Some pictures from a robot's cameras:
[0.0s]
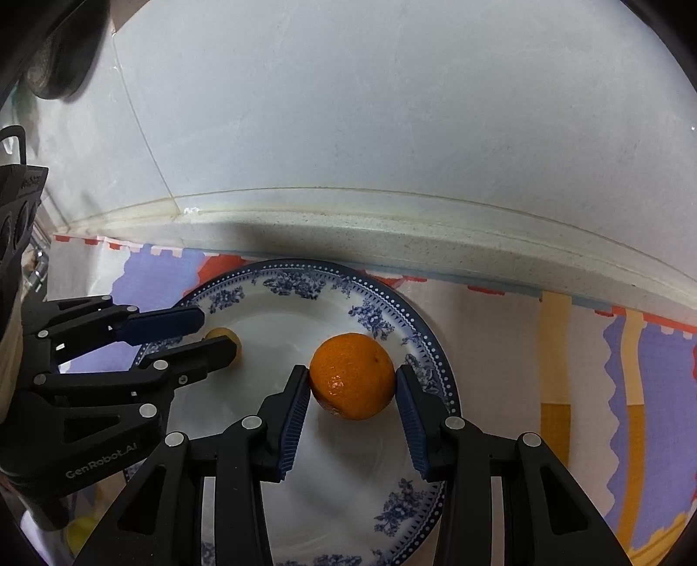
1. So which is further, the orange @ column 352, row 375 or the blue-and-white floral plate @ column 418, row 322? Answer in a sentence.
That's the blue-and-white floral plate.
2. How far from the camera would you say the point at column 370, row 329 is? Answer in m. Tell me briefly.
Depth: 0.156 m.
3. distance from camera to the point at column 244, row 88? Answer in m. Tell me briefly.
Depth: 0.111 m.
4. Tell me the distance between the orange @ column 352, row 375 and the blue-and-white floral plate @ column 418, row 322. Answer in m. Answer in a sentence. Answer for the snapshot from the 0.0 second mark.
I get 0.059 m.
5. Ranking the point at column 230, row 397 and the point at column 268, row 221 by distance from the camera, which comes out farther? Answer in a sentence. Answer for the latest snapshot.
The point at column 268, row 221 sits farther back.
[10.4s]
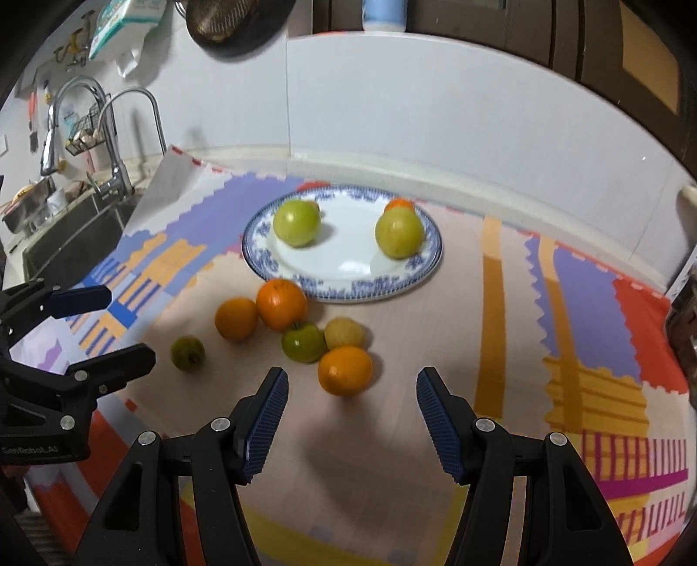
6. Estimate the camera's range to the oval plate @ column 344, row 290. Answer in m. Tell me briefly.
Depth: 0.227 m.
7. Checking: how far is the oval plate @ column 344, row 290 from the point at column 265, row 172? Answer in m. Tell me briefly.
roughly 0.311 m
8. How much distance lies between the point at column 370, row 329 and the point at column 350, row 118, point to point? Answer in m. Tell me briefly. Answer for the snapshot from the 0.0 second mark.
Close to 0.120 m.
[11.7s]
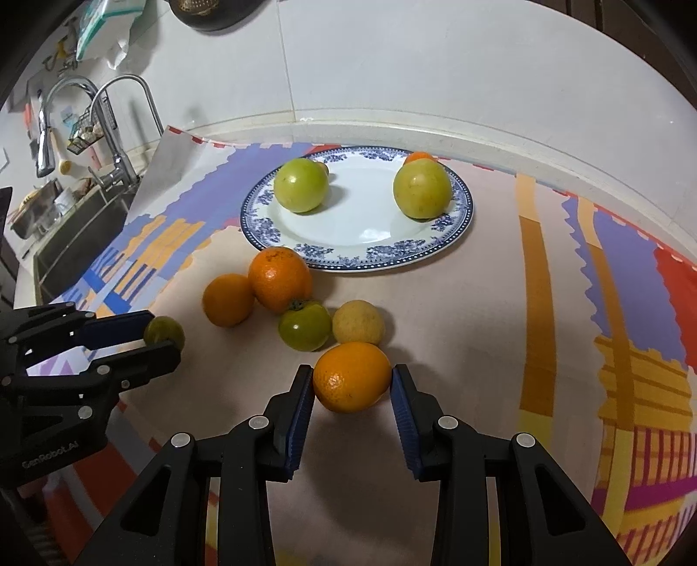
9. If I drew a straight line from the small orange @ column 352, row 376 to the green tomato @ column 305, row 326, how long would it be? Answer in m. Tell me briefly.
Straight line: 0.046 m.
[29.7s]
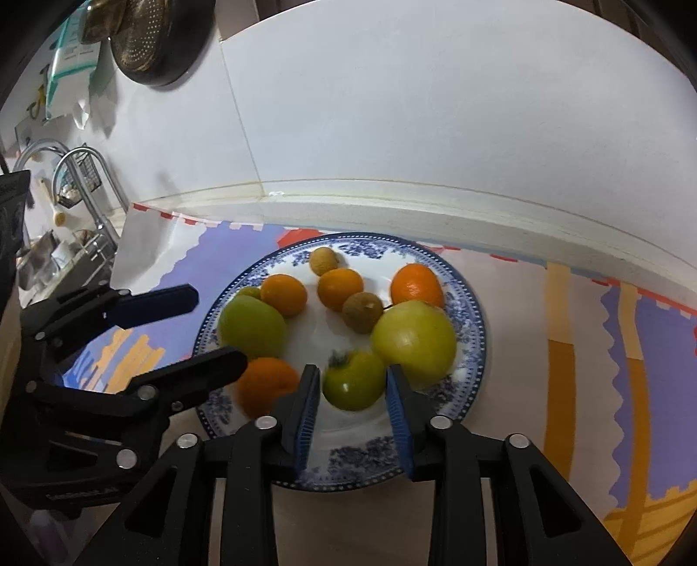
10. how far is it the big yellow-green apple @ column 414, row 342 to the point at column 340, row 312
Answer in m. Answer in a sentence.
They're about 0.086 m apart.
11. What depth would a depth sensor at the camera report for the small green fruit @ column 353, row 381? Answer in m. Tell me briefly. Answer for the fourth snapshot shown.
Estimated at 0.103 m.
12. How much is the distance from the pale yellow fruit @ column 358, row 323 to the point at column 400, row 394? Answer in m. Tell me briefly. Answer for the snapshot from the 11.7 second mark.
approx 0.051 m
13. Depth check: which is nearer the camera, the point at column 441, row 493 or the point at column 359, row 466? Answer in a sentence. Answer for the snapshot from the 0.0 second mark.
That would be the point at column 441, row 493.
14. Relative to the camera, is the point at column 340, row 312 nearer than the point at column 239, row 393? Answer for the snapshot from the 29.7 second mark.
no
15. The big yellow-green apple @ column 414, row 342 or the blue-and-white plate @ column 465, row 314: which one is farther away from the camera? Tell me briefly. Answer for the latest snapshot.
The blue-and-white plate.
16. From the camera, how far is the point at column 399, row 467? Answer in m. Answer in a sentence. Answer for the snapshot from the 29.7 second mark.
I'd say 0.116 m.
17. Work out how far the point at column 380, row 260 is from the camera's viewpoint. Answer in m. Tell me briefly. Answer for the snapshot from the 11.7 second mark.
About 0.178 m from the camera.
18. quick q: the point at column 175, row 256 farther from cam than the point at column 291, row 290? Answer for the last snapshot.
yes
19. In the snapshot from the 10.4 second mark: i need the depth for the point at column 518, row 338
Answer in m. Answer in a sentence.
That's 0.208 m.
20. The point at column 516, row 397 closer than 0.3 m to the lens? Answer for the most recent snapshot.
yes
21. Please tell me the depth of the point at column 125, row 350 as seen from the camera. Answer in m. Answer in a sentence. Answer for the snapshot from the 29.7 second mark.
That's 0.218 m.
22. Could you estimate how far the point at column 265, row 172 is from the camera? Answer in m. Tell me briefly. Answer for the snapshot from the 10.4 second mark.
0.406 m, roughly.
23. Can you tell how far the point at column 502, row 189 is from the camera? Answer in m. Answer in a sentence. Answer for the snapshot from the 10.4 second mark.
It's about 0.303 m away.
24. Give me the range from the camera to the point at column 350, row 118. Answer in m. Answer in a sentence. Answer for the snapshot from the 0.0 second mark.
It's about 0.119 m away.
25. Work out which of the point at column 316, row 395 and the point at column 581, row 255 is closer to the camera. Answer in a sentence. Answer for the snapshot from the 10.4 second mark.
The closer one is the point at column 316, row 395.
